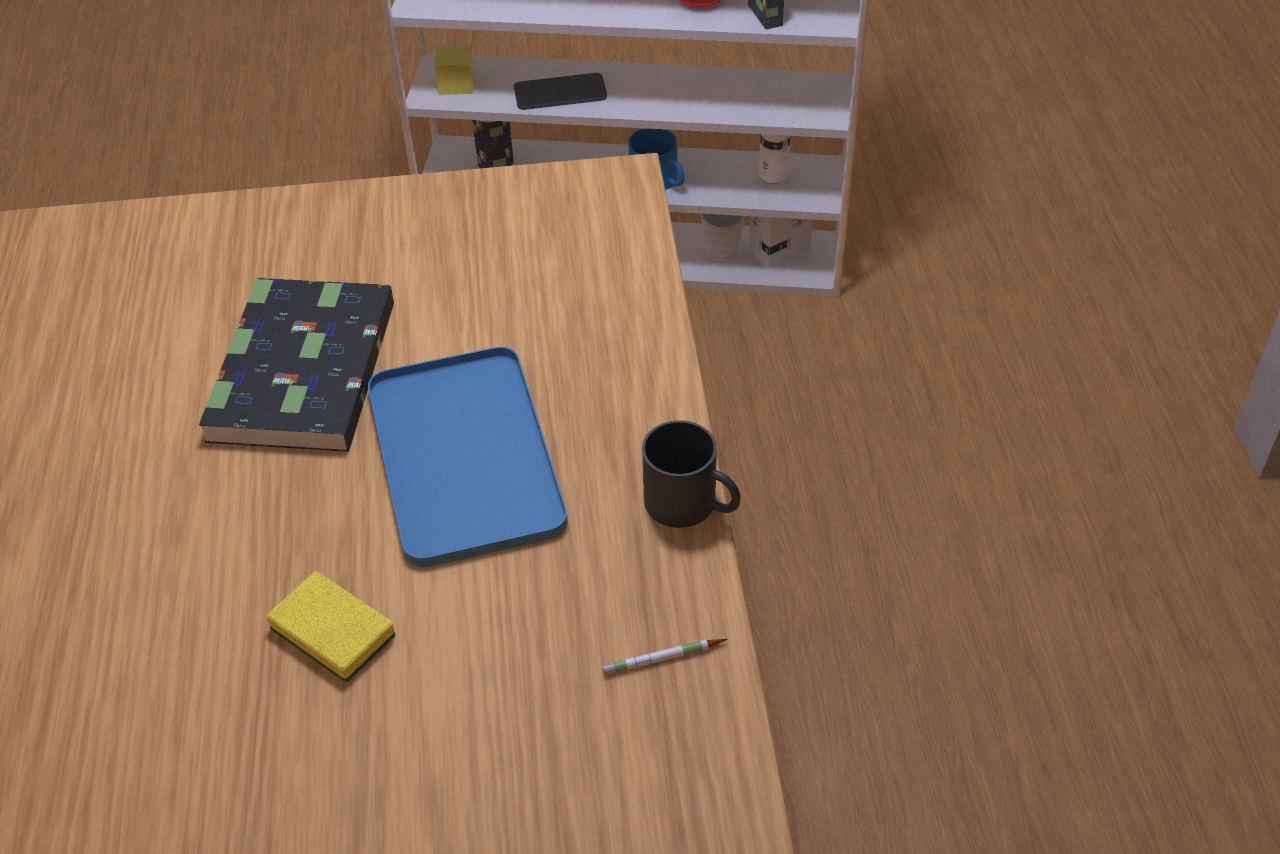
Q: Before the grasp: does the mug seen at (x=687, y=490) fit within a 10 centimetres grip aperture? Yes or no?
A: yes
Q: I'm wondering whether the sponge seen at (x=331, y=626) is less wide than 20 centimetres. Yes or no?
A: yes
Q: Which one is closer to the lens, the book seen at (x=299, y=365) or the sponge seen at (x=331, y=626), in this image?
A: sponge
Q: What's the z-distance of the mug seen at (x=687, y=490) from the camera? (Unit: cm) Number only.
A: 162
